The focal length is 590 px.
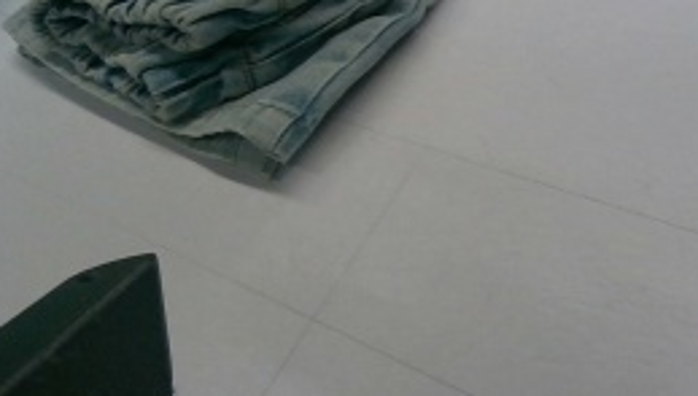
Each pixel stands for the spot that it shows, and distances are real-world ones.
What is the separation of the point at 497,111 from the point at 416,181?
5.2 centimetres

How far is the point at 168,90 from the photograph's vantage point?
0.272 meters

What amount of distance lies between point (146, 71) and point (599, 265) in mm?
209

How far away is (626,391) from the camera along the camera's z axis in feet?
0.587

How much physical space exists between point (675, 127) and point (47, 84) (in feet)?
1.065

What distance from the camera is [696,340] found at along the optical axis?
7.22 inches

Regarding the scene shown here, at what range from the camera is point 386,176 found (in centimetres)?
25.5

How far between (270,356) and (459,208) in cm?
9.4

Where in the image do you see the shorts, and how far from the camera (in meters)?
(238, 14), 0.254 meters

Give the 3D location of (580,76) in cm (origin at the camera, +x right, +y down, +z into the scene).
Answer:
(10.8, -5.6, 26.6)

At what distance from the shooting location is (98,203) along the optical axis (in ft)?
0.924

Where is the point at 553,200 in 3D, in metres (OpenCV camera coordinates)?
(0.082, 0.001, 0.230)

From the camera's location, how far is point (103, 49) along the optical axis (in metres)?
0.299

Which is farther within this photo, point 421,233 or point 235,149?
point 235,149

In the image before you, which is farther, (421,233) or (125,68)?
(125,68)

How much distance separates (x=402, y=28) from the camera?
277 millimetres

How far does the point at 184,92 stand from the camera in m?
0.274

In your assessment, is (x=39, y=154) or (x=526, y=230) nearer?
(x=526, y=230)
